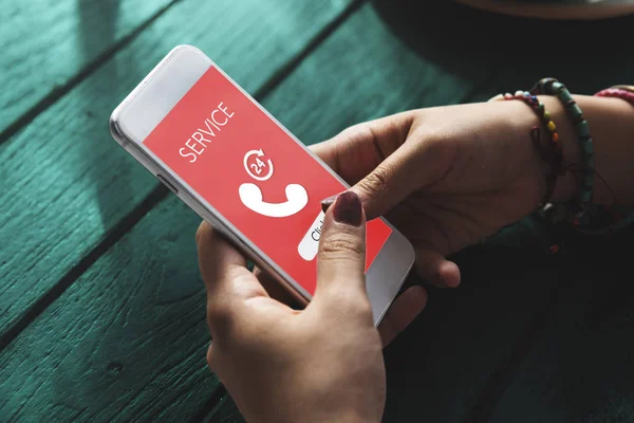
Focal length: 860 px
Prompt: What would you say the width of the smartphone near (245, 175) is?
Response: Roughly 5.8 centimeters.

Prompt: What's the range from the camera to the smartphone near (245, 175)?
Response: Roughly 34.4 centimeters.

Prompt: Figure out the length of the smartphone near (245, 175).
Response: Roughly 13.2 centimeters.

